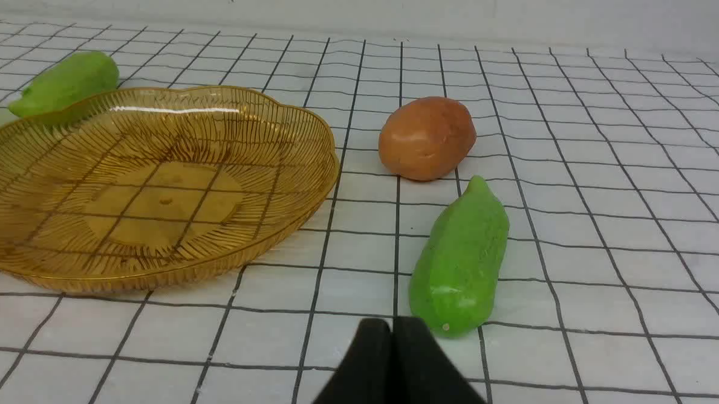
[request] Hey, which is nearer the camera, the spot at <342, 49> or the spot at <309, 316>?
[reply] spot at <309, 316>
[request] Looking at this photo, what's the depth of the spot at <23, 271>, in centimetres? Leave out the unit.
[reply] 29.5
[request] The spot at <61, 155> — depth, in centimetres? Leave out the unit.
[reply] 42.5
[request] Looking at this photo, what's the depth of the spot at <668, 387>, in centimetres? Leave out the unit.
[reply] 27.6
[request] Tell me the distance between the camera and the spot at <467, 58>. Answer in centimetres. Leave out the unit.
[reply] 68.0
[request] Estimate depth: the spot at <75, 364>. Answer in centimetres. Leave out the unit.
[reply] 27.9
